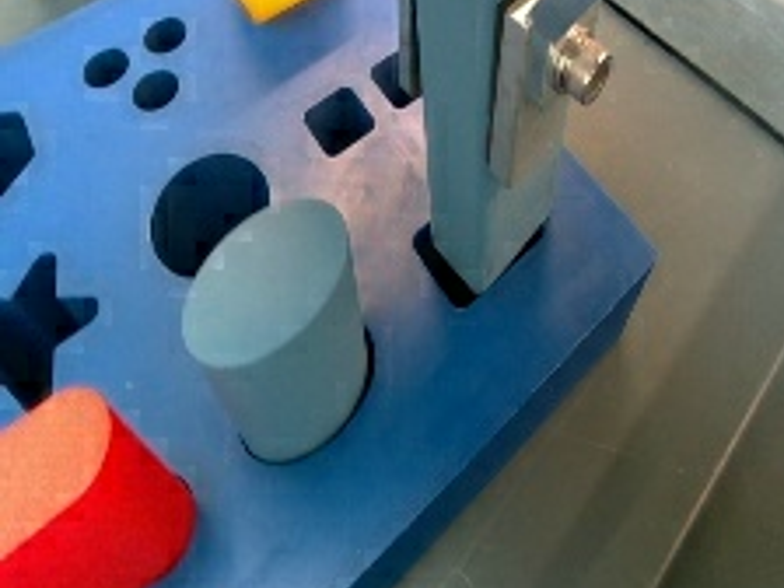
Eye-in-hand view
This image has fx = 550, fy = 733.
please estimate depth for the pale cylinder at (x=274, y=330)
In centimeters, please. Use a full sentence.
Looking through the camera, the pale cylinder at (x=274, y=330) is about 12.7 cm away.
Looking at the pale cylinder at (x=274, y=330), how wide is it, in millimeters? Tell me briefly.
Edge to edge, the pale cylinder at (x=274, y=330) spans 46 mm.
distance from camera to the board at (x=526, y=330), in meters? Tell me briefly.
The depth of the board at (x=526, y=330) is 0.183 m.
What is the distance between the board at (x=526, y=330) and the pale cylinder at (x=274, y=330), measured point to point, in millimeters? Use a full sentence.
A straight line from the board at (x=526, y=330) to the pale cylinder at (x=274, y=330) would be 89 mm long.
